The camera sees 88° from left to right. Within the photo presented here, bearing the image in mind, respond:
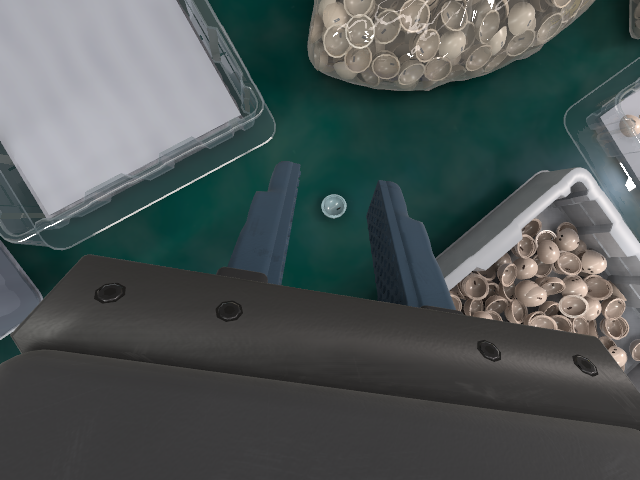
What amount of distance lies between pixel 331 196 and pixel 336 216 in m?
0.01

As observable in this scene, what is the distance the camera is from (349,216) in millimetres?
215

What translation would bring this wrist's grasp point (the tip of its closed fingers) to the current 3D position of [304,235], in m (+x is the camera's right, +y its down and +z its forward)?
(-0.017, 0.020, 0.062)

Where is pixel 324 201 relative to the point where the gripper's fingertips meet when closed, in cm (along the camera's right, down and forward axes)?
(-0.4, -0.2, 5.9)

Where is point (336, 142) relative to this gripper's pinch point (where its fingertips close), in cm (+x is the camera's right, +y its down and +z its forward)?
(0.4, -4.1, 6.3)

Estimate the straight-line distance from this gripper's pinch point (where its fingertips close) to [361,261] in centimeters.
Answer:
7.8

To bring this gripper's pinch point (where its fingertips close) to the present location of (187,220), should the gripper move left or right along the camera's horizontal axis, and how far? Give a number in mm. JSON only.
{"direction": "left", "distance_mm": 90}

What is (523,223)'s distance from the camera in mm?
197

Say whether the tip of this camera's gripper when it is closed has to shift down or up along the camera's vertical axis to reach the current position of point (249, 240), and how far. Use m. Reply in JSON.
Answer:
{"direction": "down", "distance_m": 0.023}

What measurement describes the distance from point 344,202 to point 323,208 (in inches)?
0.55

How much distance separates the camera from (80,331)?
5.1 centimetres

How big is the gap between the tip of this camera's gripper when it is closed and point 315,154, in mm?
71

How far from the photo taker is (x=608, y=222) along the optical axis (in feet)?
0.67

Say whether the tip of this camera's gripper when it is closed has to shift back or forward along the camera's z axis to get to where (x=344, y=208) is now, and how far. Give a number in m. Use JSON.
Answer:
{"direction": "forward", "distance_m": 0.058}

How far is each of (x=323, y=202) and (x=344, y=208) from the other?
1.4 cm

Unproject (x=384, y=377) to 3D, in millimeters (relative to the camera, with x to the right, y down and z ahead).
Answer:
(11, 23, 55)

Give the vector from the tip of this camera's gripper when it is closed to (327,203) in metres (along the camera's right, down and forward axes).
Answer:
(-0.002, -0.001, 0.061)

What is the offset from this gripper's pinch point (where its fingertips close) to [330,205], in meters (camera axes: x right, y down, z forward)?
(0.000, 0.000, 0.062)

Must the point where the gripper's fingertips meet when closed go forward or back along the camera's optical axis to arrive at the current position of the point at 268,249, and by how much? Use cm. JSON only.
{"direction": "back", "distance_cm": 5.7}

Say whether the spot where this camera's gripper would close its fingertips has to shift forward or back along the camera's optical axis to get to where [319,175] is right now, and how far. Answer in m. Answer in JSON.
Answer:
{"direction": "forward", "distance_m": 0.062}
